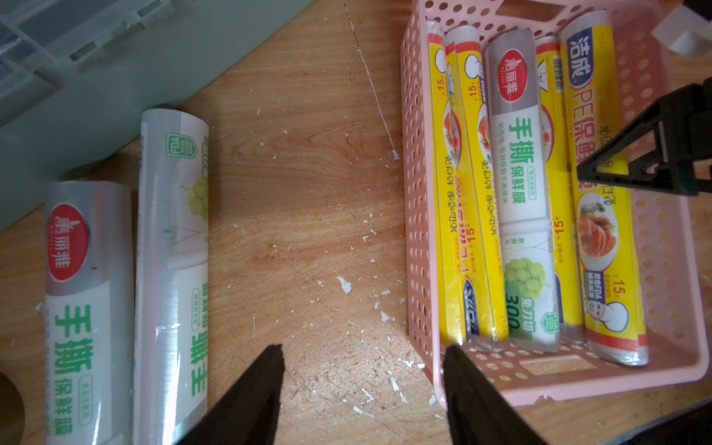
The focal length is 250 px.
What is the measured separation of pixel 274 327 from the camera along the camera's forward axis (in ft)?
0.797

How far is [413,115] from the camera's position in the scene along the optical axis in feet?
0.772

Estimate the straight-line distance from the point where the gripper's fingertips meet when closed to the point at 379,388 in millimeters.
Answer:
195

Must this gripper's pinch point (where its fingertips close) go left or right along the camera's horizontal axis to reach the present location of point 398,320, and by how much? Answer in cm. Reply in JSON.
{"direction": "right", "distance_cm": 4.2}

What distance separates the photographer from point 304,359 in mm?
244

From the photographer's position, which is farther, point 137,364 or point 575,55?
point 575,55

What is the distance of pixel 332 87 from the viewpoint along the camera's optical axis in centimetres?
27.3

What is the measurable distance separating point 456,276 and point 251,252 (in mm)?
198

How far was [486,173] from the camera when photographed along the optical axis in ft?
0.797

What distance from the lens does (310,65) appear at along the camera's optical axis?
0.271m

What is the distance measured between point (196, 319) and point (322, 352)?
11.6 centimetres

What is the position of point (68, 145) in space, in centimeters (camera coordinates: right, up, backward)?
(-22.0, 4.9, -18.7)

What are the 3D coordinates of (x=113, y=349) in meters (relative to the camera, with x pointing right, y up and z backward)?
(-0.188, -0.096, -0.190)

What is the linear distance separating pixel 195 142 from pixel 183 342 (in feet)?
0.499

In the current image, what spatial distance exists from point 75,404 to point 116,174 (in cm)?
17.3

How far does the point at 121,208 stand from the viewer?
20.8cm

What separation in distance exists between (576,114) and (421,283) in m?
0.222

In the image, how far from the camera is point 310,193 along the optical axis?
0.260 meters

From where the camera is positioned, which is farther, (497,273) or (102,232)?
(497,273)

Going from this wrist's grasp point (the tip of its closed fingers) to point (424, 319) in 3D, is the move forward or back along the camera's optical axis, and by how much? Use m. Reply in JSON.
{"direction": "forward", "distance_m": 0.118}

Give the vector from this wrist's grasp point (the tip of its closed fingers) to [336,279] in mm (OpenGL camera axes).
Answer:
(-23, -11, -161)

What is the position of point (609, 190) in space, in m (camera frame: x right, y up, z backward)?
(0.228, 0.022, -0.225)

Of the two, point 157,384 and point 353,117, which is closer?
point 157,384

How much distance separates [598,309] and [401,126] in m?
0.252

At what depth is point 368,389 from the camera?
25.1 centimetres
